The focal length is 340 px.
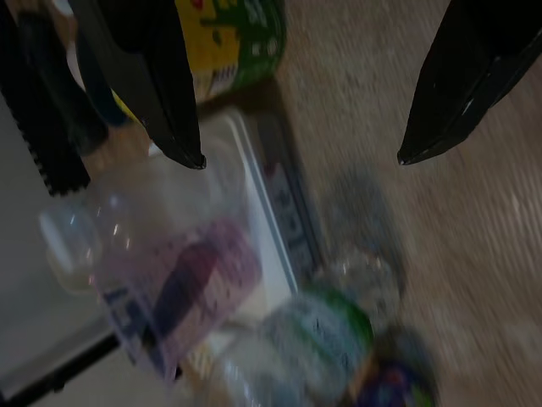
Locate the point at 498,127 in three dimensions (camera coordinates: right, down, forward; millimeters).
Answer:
(120, -43, 178)

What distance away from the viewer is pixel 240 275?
0.29 m

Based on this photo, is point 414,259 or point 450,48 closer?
point 450,48

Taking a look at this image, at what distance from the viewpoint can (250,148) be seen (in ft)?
0.89

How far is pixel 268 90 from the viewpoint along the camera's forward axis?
0.28 meters

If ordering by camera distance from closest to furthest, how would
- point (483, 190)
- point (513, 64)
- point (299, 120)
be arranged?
point (513, 64) < point (483, 190) < point (299, 120)

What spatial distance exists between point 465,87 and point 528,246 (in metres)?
0.16

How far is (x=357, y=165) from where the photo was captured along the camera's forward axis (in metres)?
0.25

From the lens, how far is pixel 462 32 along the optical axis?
2.83 inches

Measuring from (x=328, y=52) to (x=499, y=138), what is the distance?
0.391 feet

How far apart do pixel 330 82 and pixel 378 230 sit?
112 mm

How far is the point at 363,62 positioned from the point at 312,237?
147mm

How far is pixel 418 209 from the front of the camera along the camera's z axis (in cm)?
22.5

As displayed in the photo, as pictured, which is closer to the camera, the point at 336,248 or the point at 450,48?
the point at 450,48

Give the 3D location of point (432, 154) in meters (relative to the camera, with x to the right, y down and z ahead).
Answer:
(0.046, -0.015, 0.096)

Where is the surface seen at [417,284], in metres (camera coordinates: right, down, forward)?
(0.106, 0.055, 0.244)

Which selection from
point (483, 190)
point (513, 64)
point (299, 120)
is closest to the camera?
point (513, 64)

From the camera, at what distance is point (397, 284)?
0.26m

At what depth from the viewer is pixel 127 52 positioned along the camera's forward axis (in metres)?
0.06

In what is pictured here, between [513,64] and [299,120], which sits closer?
[513,64]

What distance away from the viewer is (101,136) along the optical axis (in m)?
0.54

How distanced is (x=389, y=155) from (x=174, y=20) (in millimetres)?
182

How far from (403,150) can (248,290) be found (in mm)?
221
